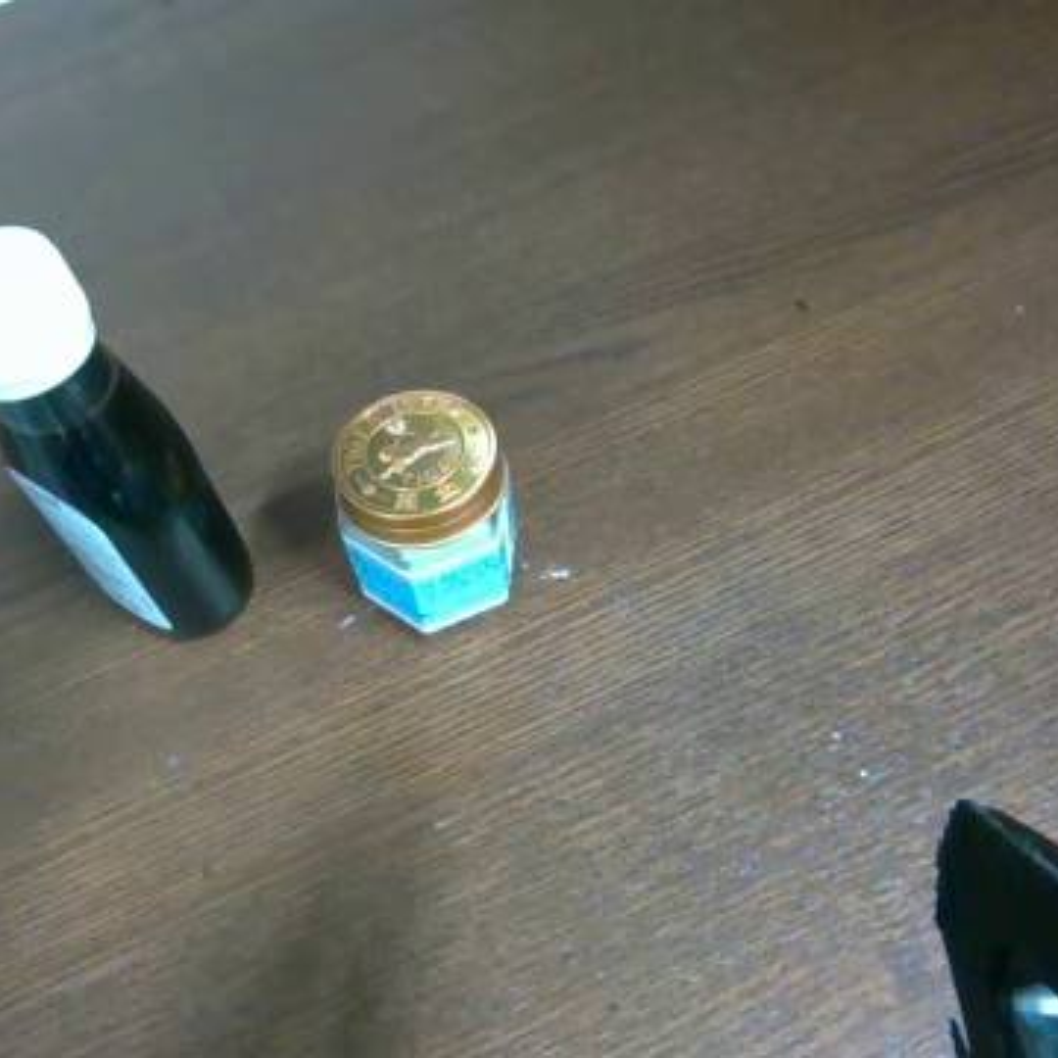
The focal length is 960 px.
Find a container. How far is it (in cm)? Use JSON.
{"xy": [418, 459], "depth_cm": 21.7}
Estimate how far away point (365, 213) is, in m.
0.361
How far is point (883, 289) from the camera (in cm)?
29.6
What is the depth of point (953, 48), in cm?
36.3
